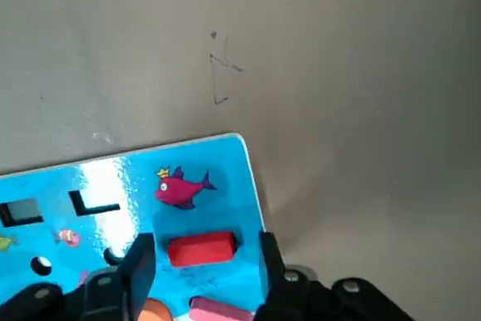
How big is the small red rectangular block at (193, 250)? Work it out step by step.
Physical size ≈ 3.3 cm
Opposite edges: (168, 254), (235, 245)
Apparent size = √((235 − 168)² + (254 − 245)²) = 68 px
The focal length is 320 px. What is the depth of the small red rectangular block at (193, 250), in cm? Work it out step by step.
Distance from the camera = focal length × physical size ÷ apparent size = 320 × 3.3 ÷ 68 = 15.5 cm
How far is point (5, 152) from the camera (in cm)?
16.7
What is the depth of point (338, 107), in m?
0.140
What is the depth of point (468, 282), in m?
0.154
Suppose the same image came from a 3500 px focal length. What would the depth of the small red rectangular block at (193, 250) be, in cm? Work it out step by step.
Distance from the camera = focal length × physical size ÷ apparent size = 3500 × 3.3 ÷ 68 = 169.9 cm
